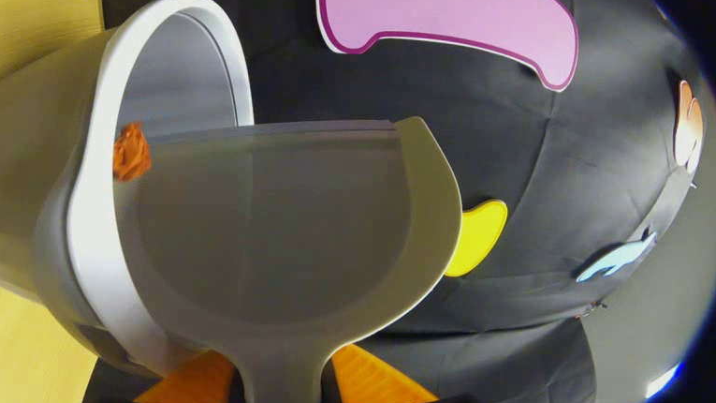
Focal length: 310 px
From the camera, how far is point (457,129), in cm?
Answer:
~39.9 cm.
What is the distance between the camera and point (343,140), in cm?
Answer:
~17.8 cm.
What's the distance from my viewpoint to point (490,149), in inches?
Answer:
~16.5 in.
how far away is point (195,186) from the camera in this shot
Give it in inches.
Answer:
~6.1 in.
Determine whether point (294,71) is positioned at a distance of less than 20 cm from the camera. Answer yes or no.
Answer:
No.
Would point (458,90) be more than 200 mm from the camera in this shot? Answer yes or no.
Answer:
Yes.
